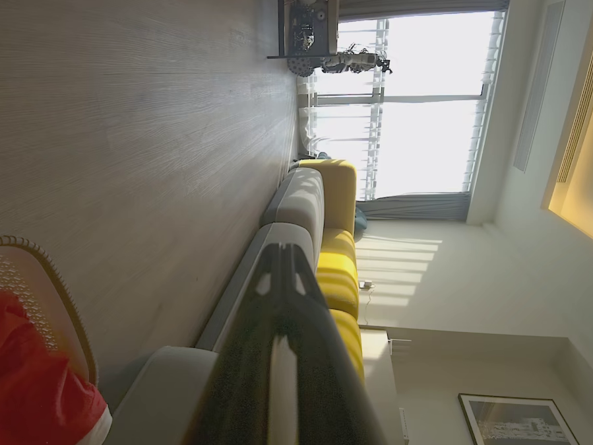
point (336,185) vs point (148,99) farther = Point (336,185)
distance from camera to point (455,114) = 3.7 meters
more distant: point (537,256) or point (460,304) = Point (537,256)
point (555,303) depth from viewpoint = 2.8 meters
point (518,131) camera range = 3.7 meters
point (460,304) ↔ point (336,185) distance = 1.5 meters
